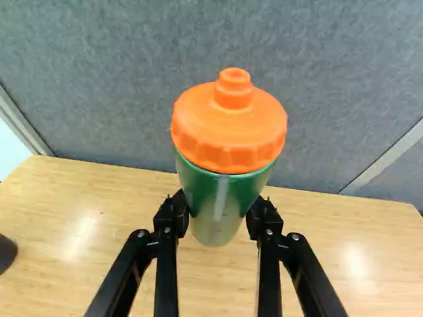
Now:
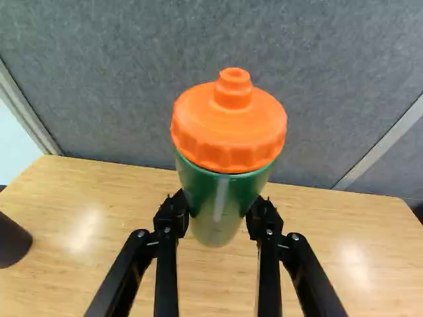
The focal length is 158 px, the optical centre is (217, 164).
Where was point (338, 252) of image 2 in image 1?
[346, 264]
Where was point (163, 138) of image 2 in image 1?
[158, 138]
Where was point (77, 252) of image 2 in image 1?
[65, 264]
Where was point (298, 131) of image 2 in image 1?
[306, 133]
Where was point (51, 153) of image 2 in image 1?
[40, 153]
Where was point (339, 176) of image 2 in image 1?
[348, 180]
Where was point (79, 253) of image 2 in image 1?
[67, 265]
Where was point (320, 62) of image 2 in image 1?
[335, 55]
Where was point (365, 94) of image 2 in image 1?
[384, 92]
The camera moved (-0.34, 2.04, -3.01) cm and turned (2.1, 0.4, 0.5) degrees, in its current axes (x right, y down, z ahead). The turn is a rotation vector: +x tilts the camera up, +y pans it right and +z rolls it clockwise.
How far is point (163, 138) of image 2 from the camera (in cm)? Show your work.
In image 1: (158, 138)
Lens distortion: small
Corrected for the turn = (158, 138) rotated by (-2.1, -0.4, -0.5) degrees = (157, 144)
Disparity in x = 157 − 163 = -6 px, too small to triangulate
Depth ≈ 39.7 cm
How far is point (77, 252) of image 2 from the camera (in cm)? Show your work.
In image 1: (65, 264)
Lens distortion: too large to triangulate
Depth ≈ 28.1 cm
